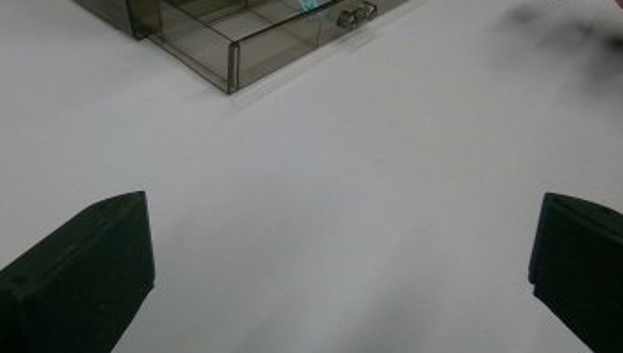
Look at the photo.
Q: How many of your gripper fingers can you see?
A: Two fingers.
Q: Work out whether the spot at pixel [285, 272] or the spot @ [357, 13] is the more distant one.
A: the spot @ [357, 13]
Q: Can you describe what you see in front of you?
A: I'm looking down at a plain, pale surface with my two dark gripper fingers at the lower left and lower right. At the top there is a transparent, brownish container with something light blue partly visible in it. A blurry dark shadow shows in the upper right.
Q: Compare the spot at pixel [447, 35] with the spot at pixel [26, 226]: which one is closer to the camera?
A: the spot at pixel [26, 226]
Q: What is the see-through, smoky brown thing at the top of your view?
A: It looks like an open drawer made of tinted transparent plastic.
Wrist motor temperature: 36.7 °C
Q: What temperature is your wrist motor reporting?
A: My wrist motor is reporting 36.7 °C.
Q: What's the range from the camera to the spot at pixel [316, 50] (cm)?
A: 26.7 cm
